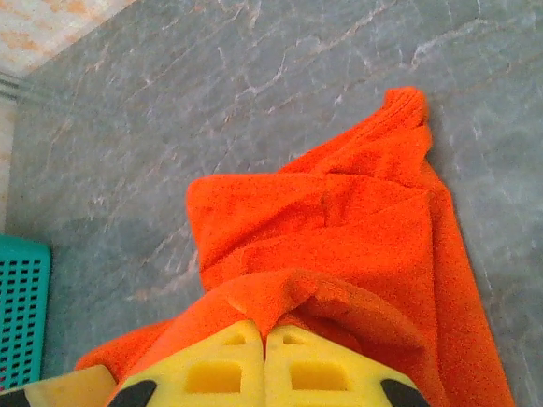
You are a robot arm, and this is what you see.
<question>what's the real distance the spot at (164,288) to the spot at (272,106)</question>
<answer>~0.179 metres</answer>
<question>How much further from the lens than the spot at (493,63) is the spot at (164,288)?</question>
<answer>~0.135 metres</answer>
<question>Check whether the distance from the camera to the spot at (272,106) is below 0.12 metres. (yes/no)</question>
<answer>no</answer>
